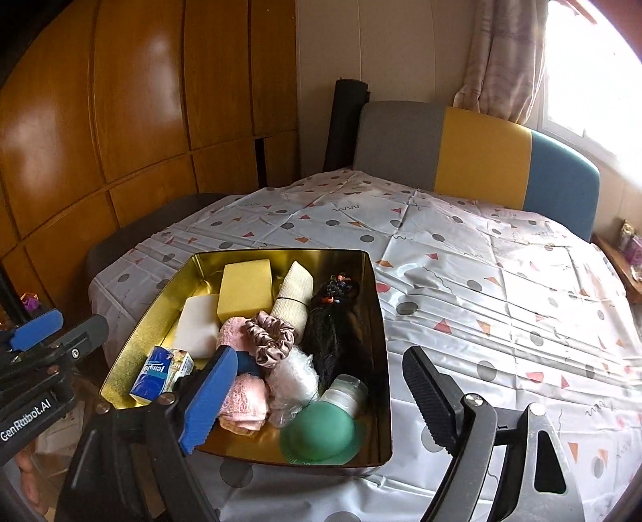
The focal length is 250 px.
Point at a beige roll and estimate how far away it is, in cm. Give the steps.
Pixel: (293, 301)
Opposite edges: (276, 297), (307, 305)
Size in the image = √((307 - 276)² + (305 - 297)²) = 32 px
True size ≈ 3.7 cm
Depth = focal length · true size / size in the image = 250 · 3.7 / 32 = 28.9 cm
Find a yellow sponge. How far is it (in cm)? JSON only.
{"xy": [245, 289], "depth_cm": 30.3}
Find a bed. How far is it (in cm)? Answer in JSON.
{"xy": [502, 281], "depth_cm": 36.4}
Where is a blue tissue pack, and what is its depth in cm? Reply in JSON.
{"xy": [155, 376], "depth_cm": 20.2}
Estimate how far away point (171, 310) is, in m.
0.300
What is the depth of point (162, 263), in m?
0.437
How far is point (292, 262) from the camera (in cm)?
35.7
